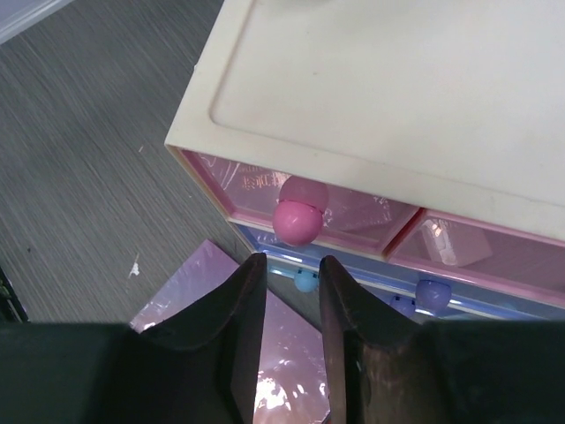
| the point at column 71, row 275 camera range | 35.4cm. |
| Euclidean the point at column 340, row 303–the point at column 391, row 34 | 8.5cm. |
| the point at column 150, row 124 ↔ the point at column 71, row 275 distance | 16.2cm. |
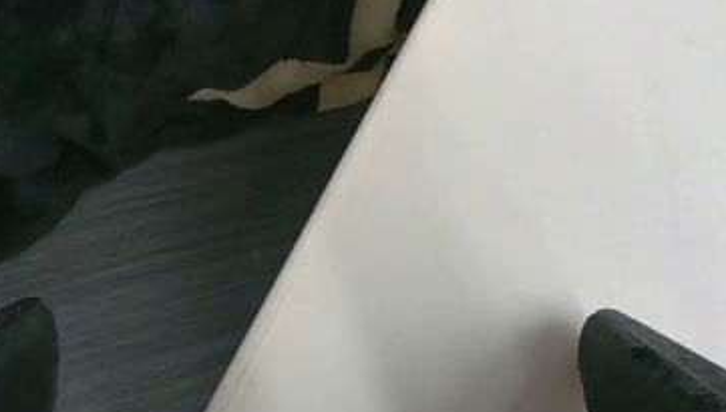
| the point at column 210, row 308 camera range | 38.0cm. |
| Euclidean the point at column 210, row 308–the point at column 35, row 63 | 14.5cm. |
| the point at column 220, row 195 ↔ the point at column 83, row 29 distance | 13.7cm. |
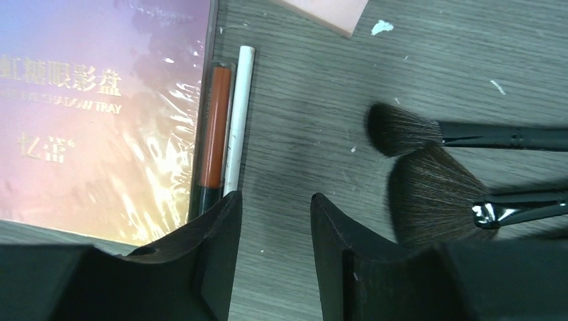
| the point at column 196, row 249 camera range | 7.5cm. |
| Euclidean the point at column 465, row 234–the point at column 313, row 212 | 8.1cm. |
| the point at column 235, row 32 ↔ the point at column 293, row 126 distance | 5.9cm. |
